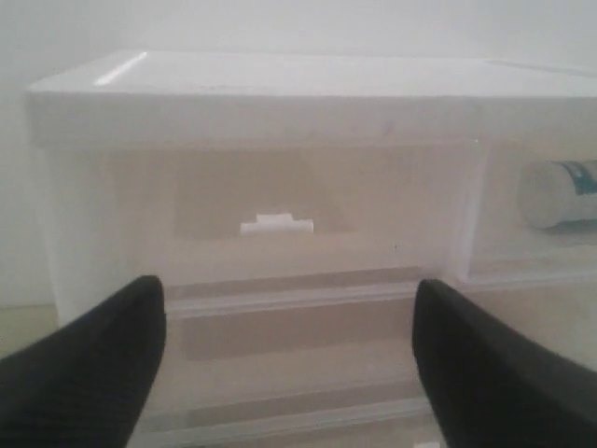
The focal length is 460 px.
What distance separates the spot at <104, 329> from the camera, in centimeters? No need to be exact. 9 cm
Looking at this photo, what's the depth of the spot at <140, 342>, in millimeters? 94 mm
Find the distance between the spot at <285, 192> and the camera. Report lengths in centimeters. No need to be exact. 20 cm
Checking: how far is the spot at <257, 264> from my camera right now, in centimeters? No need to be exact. 21 cm
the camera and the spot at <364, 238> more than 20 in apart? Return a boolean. False
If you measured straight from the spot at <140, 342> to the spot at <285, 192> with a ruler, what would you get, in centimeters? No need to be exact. 11 cm
